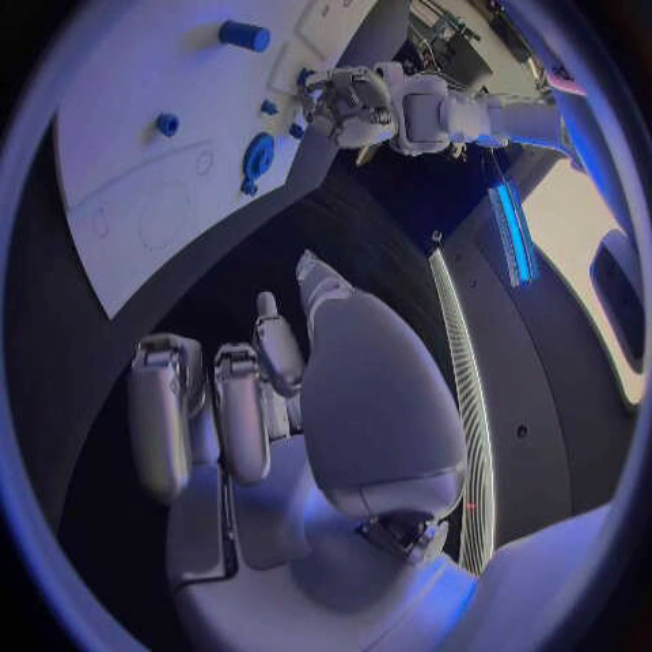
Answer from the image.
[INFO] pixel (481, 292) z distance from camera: 1.46 meters
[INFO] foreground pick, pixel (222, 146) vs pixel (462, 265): Pixel (222, 146)
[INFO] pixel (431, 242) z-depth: 2.51 meters
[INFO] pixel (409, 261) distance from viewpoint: 1.94 meters
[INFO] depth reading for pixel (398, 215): 2.42 meters
